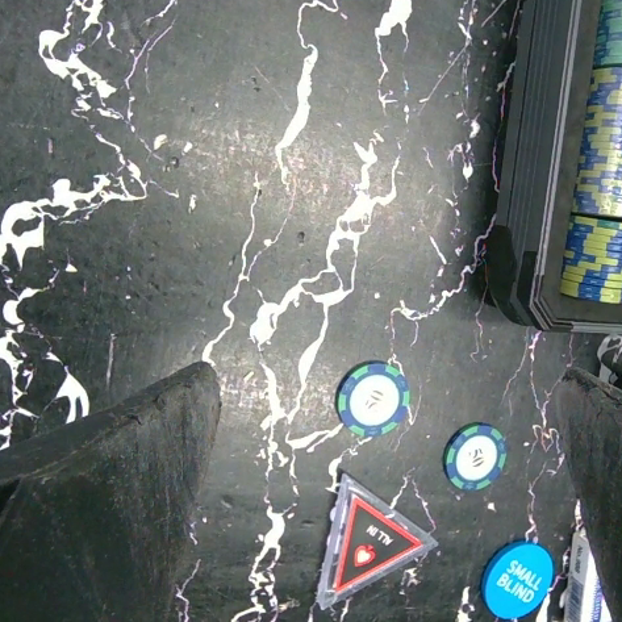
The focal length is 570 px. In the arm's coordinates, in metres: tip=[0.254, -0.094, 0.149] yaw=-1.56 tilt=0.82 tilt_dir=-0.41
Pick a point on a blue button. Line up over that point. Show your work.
Blue button: pixel (518, 570)
Where the gripper would land: (276, 310)
Error right in the picture ≈ 0.145 m
Error up in the picture ≈ -0.171 m
Picture right, in the arm's axes = (cos(yaw), sin(yaw)) = (cos(-1.56), sin(-1.56)) = (0.011, -1.000)
Picture up, in the arm's axes = (-sin(yaw), cos(yaw)) = (1.000, 0.011)
Move = error right · picture right + error up · picture up = 0.145 · (0.011, -1.000) + (-0.171) · (1.000, 0.011) = (-0.169, -0.147) m
Target = tip + move = (0.254, -0.094) + (-0.169, -0.147) = (0.085, -0.241) m
Length of the move = √((-0.169)² + (-0.147)²) = 0.224 m
Already lined up (within 0.02 m)? 0.224 ≥ 0.02, so no
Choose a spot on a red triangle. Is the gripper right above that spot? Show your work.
Red triangle: pixel (360, 504)
Where the gripper would land: (276, 310)
Error right in the picture ≈ 0.040 m
Error up in the picture ≈ -0.104 m
Picture right, in the arm's axes = (cos(yaw), sin(yaw)) = (cos(-1.56), sin(-1.56)) = (0.011, -1.000)
Picture up, in the arm's axes = (-sin(yaw), cos(yaw)) = (1.000, 0.011)
Move = error right · picture right + error up · picture up = 0.040 · (0.011, -1.000) + (-0.104) · (1.000, 0.011) = (-0.104, -0.041) m
Target = tip + move = (0.254, -0.094) + (-0.104, -0.041) = (0.150, -0.135) m
Length of the move = √((-0.104)² + (-0.041)²) = 0.112 m
Lined up (within 0.02 m)? 0.112 ≥ 0.02, so no
